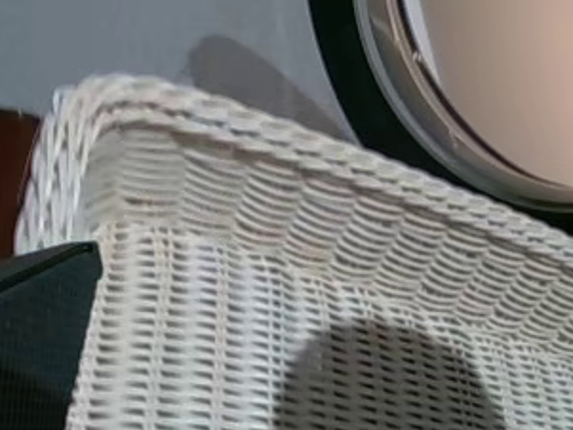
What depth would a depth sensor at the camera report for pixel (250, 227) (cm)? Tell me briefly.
The z-distance from the camera to pixel (250, 227) is 30.8 centimetres.

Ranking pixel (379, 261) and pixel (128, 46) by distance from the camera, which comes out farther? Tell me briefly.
Of the two, pixel (379, 261) and pixel (128, 46), the farther is pixel (128, 46).

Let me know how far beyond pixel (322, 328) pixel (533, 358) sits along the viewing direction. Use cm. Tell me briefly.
Measured from the camera, pixel (533, 358) sits behind pixel (322, 328) by 6.1 centimetres.

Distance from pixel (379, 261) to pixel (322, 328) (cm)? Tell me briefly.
Straight-line distance, pixel (322, 328) to pixel (379, 261): 4.0 centimetres.

